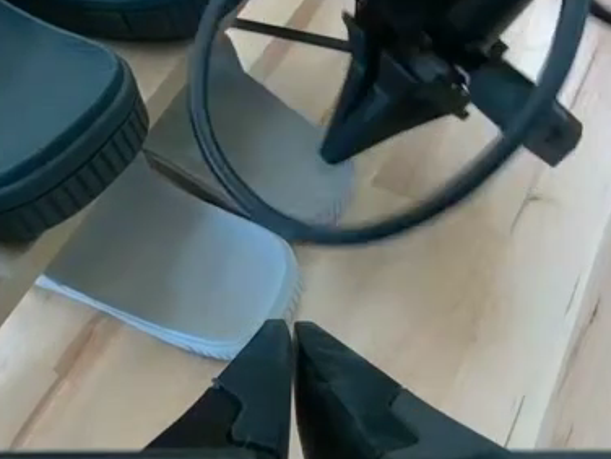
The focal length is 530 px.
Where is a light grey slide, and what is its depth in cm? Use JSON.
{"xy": [169, 262], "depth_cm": 30.2}
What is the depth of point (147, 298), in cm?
29.4
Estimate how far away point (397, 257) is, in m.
0.310
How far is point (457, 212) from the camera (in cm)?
32.0
